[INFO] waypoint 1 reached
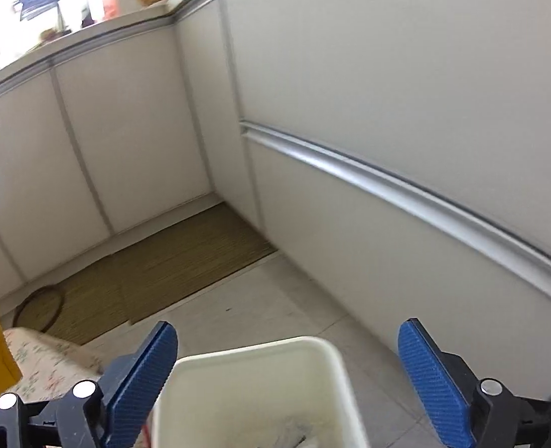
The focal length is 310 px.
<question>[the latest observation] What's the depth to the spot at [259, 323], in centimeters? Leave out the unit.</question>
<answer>69.9</answer>
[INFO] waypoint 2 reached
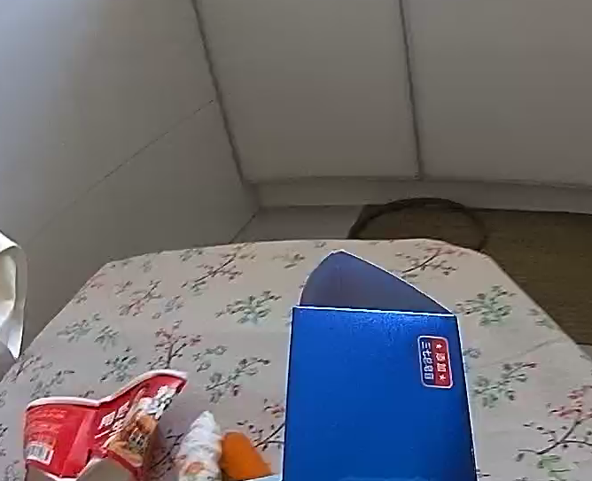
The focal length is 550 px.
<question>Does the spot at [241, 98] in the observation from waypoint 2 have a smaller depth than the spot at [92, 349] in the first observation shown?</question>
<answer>No</answer>
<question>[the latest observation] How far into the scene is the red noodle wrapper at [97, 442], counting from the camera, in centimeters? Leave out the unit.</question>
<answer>34.4</answer>
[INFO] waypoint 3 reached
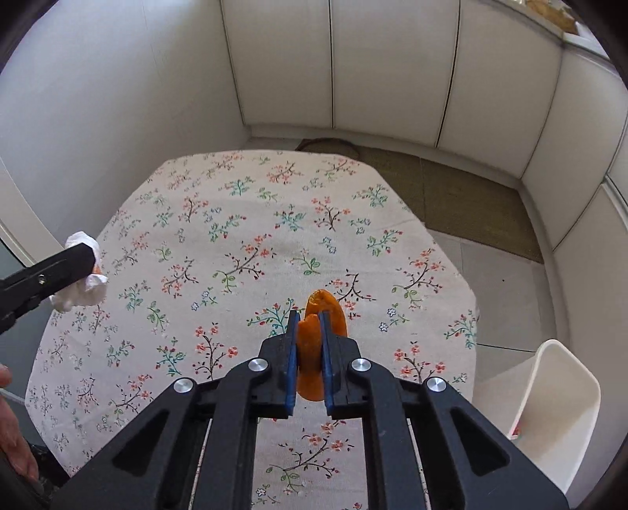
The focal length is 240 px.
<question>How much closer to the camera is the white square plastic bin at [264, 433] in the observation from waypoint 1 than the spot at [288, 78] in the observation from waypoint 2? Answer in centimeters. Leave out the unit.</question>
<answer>59.5</answer>
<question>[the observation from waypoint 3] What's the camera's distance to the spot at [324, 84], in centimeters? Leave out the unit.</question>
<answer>67.6</answer>
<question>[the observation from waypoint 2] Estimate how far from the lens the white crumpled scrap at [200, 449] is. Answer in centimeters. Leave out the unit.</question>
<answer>32.2</answer>
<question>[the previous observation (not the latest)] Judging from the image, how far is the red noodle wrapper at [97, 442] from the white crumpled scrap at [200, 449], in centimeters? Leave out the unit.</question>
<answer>8.2</answer>
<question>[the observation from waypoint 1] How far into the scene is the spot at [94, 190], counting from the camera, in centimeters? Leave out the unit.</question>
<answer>87.2</answer>
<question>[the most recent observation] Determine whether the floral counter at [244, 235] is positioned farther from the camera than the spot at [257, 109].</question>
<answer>No</answer>
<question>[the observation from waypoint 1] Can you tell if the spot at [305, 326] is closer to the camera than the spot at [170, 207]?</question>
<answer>Yes</answer>
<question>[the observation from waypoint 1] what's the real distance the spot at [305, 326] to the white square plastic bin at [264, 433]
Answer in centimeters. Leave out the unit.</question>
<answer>28.5</answer>
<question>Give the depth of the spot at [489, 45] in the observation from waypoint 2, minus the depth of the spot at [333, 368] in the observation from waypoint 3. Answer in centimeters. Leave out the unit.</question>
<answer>76.0</answer>
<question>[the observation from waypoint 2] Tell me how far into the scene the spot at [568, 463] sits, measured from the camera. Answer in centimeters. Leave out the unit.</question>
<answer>27.8</answer>
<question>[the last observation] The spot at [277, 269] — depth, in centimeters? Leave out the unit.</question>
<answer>26.4</answer>
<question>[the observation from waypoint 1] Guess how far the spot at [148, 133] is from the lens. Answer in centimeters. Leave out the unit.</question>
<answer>89.8</answer>
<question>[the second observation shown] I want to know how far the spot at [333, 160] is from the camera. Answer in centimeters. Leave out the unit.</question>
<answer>109.1</answer>
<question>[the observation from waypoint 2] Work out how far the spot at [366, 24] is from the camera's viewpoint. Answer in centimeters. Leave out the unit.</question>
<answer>90.4</answer>
